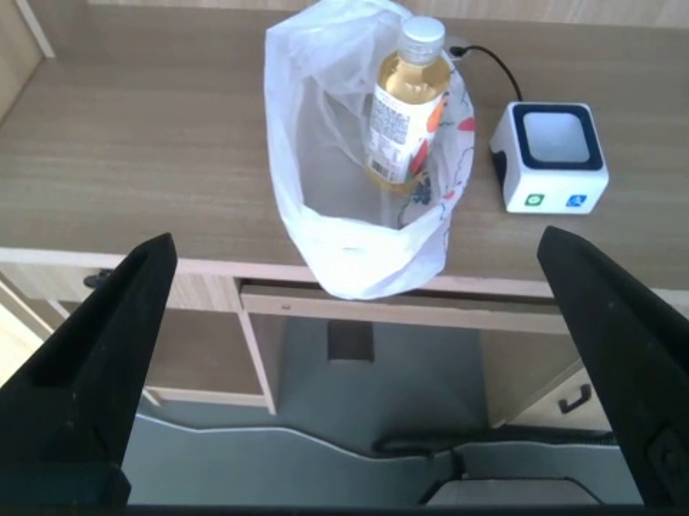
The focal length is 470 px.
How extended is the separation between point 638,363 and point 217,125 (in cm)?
58.1

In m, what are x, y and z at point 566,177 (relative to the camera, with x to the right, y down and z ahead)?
(0.224, -0.082, 0.508)

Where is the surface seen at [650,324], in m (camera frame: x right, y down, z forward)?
(0.056, 0.012, 0.092)

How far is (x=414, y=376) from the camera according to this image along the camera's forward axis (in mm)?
1176

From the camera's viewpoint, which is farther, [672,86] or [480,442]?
[480,442]

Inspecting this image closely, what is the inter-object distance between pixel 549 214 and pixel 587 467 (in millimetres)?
809

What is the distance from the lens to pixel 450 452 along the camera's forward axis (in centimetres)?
108.1

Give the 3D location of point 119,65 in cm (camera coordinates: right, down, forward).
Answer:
(-31.7, -27.1, 65.5)

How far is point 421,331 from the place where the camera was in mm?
1245

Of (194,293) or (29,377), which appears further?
(194,293)

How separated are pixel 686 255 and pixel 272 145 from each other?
0.45 metres

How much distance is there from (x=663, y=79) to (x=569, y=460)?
80.5cm

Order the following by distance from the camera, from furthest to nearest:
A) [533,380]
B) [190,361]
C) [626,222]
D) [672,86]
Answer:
[190,361] > [533,380] > [672,86] > [626,222]

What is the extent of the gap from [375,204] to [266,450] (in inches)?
29.21

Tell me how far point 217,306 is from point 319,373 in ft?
2.00

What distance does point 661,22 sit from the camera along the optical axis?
76.6 cm

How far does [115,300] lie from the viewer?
94 millimetres

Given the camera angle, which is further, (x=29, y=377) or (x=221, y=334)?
(x=221, y=334)

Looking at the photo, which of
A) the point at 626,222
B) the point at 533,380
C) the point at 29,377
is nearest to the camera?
the point at 29,377

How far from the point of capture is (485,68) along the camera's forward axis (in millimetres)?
698

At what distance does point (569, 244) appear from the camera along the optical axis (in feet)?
0.39

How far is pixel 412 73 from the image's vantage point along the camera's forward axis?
1.448ft

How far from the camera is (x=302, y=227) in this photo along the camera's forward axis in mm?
417
